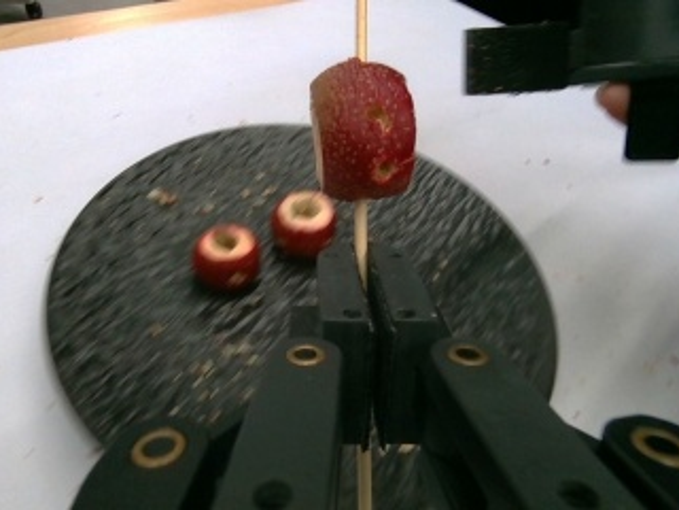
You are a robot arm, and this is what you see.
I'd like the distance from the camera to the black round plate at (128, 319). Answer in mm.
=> about 173 millimetres
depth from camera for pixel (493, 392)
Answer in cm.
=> about 6.3 centimetres
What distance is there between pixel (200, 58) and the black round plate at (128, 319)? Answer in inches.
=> about 10.0 inches
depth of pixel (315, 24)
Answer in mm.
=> about 427 millimetres
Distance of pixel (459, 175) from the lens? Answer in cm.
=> about 30.1 centimetres
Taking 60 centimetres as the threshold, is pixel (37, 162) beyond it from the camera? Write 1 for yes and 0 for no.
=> 0
